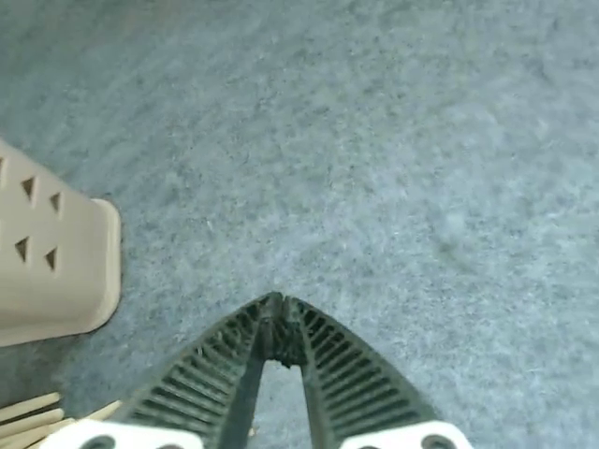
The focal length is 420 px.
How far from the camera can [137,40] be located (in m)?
0.277

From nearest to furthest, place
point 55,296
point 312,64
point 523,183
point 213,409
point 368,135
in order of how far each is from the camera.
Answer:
point 213,409
point 55,296
point 523,183
point 368,135
point 312,64

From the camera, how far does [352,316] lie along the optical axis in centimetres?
19.6

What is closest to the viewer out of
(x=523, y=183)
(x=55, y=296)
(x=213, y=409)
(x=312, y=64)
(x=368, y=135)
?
(x=213, y=409)

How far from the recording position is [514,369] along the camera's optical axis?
7.00 inches

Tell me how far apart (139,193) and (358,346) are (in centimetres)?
17.7

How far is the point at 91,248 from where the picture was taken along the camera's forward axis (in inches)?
8.08

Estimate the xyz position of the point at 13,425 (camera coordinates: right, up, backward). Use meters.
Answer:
(-0.140, -0.095, -0.197)

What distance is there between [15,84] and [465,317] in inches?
12.25

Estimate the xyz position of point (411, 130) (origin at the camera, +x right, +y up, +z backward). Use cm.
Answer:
(5.4, 5.0, -22.4)

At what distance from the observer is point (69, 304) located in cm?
19.1

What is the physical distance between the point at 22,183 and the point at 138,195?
0.070 meters

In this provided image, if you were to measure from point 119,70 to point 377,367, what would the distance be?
0.257 metres

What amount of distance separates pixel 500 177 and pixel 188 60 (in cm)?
19.5

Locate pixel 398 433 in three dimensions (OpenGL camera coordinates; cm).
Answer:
(1.5, -3.7, -7.5)

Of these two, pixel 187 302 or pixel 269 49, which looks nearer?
pixel 187 302

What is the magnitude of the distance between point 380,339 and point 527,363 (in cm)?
6.1

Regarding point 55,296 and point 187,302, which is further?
point 187,302

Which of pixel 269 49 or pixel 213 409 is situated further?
pixel 269 49

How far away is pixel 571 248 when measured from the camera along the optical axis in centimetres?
19.2

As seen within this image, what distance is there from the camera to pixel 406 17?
25.0cm

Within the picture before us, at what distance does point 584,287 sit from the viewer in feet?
0.606

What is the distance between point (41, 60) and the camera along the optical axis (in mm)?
284
